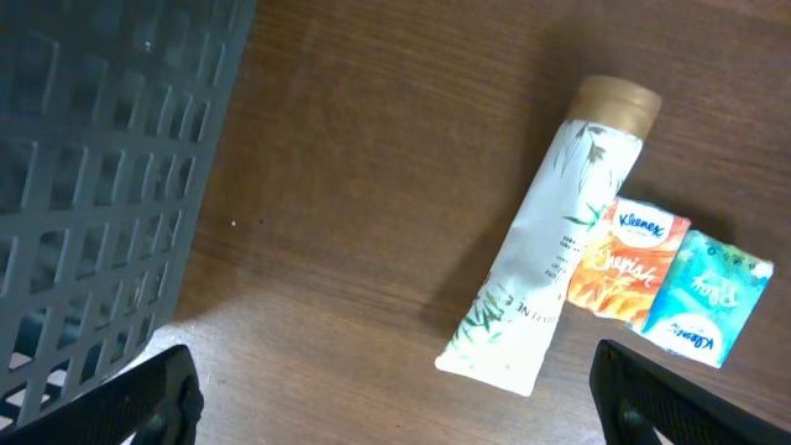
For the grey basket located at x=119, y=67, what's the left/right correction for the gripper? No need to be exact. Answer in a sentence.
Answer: The left/right displacement of the grey basket located at x=119, y=67 relative to the tool tip is 5 inches left.
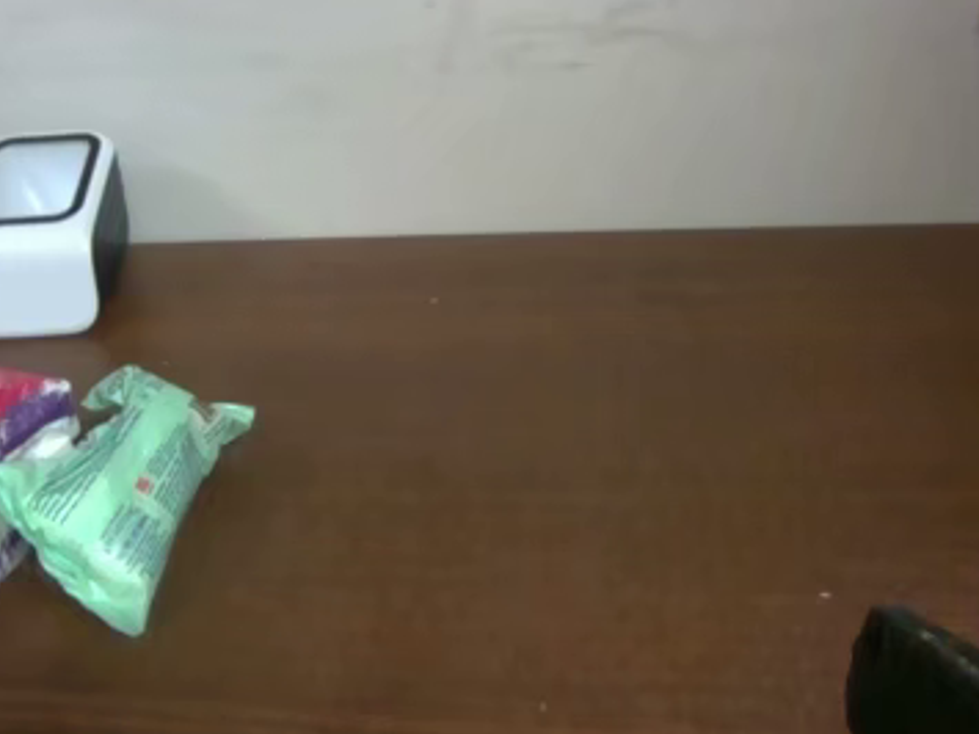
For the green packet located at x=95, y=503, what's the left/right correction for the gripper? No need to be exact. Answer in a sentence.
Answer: The left/right displacement of the green packet located at x=95, y=503 relative to the tool tip is 4 inches left.
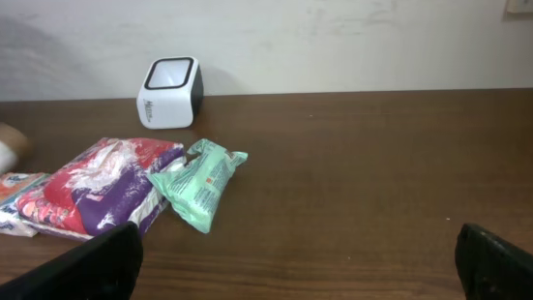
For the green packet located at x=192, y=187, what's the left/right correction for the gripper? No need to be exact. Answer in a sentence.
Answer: The left/right displacement of the green packet located at x=192, y=187 relative to the tool tip is 4 inches left.
